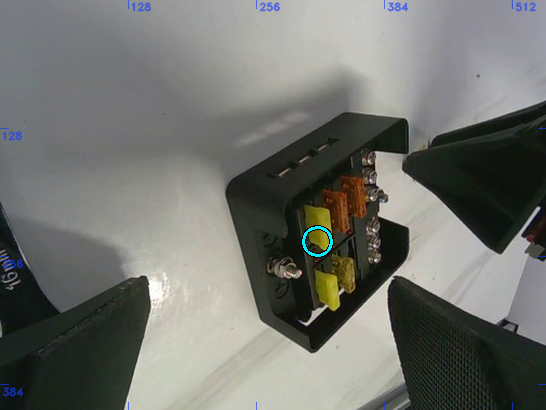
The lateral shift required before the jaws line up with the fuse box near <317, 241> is 27 mm right.
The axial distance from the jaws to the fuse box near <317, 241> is 29 mm.
